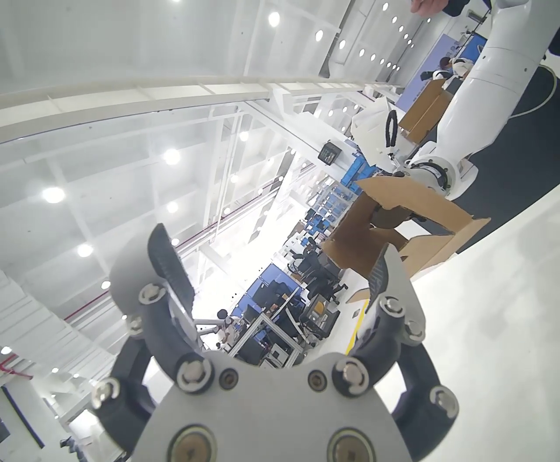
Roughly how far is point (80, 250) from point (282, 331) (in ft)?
19.662

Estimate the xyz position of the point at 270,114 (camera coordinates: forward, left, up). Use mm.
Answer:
(6451, 97, 3733)

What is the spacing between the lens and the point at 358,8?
6.106m

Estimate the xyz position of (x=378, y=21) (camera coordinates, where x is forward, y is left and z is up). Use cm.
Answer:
(656.6, -361.7, 731.0)

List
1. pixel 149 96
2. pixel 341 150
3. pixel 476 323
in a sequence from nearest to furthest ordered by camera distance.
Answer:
pixel 476 323 → pixel 149 96 → pixel 341 150

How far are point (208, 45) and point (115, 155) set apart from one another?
372.0cm

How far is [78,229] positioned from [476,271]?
736.6 centimetres

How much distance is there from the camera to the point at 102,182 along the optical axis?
5169mm

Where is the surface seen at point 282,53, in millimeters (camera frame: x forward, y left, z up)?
(6315, -284, 5660)

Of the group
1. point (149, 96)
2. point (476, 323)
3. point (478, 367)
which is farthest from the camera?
point (149, 96)

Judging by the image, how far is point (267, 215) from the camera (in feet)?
28.561

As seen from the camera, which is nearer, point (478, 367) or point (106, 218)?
point (478, 367)

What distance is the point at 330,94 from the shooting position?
287.48 inches

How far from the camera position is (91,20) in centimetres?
331.4

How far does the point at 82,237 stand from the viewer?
17.857 feet

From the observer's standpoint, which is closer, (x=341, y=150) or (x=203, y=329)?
(x=203, y=329)

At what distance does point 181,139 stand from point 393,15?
8.076 metres

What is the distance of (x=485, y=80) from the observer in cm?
27.7

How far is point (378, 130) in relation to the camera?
1.036 meters

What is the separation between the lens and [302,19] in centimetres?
587.2

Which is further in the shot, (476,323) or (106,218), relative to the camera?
(106,218)

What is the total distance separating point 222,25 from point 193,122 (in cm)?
251.9

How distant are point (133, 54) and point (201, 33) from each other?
175.9 cm
